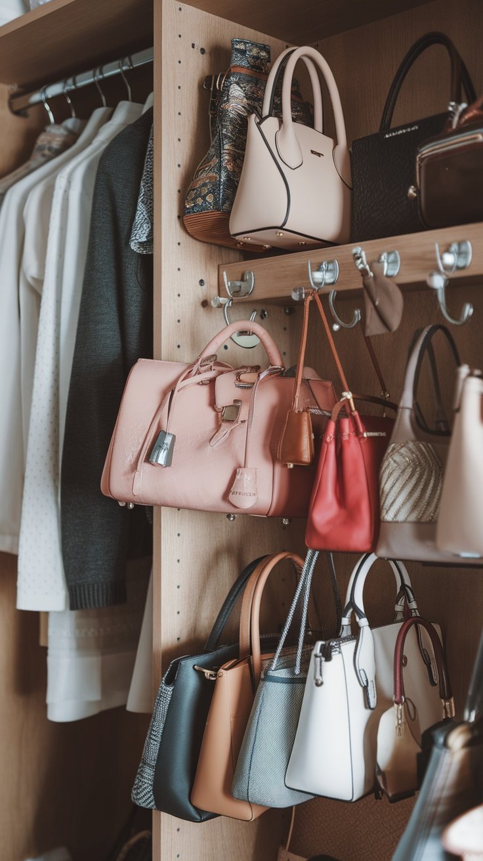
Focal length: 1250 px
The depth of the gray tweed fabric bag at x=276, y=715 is 182cm.
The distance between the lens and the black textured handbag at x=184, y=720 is 190cm.
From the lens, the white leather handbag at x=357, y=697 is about 178cm away.
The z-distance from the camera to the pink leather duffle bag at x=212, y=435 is 182cm.
